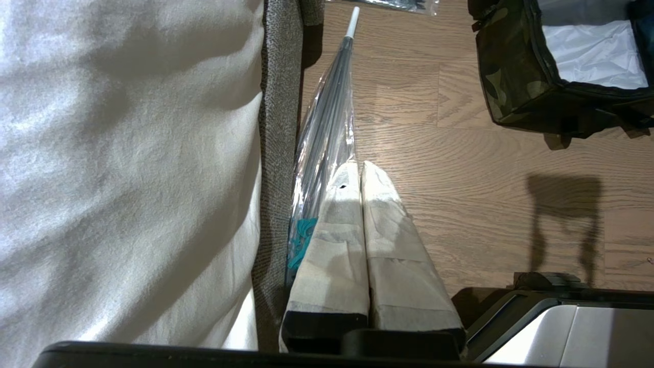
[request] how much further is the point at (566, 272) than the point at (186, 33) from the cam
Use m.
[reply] 0.437 m
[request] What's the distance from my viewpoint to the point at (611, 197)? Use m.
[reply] 0.615 m
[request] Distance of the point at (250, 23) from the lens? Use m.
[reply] 0.257 m
